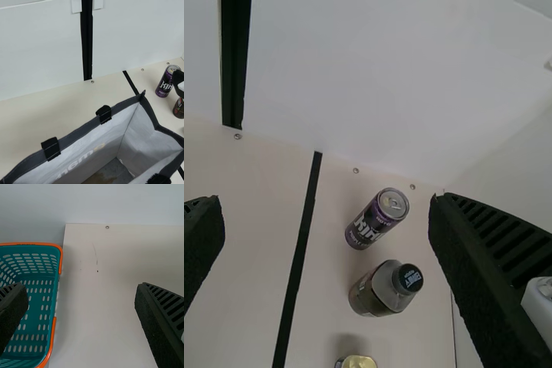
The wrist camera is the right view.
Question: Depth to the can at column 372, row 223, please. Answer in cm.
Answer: 48.5 cm

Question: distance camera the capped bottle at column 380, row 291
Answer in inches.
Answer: 16.6 in

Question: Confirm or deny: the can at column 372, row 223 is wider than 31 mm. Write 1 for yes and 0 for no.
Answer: 1

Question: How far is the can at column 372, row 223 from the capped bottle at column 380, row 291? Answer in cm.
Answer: 10.8 cm

